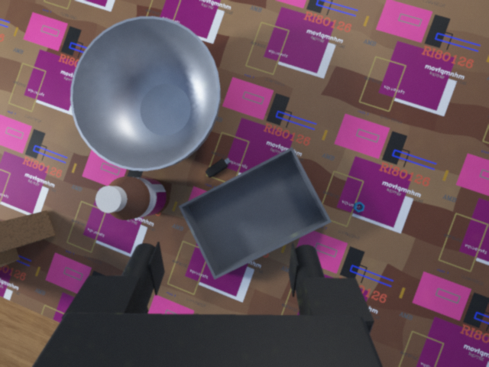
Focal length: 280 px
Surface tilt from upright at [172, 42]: 28 degrees
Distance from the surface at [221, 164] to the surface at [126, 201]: 145 millimeters
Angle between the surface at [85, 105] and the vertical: 17 degrees
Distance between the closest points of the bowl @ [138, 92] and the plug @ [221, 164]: 39 millimeters
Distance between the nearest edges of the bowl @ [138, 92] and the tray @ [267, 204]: 54 millimeters
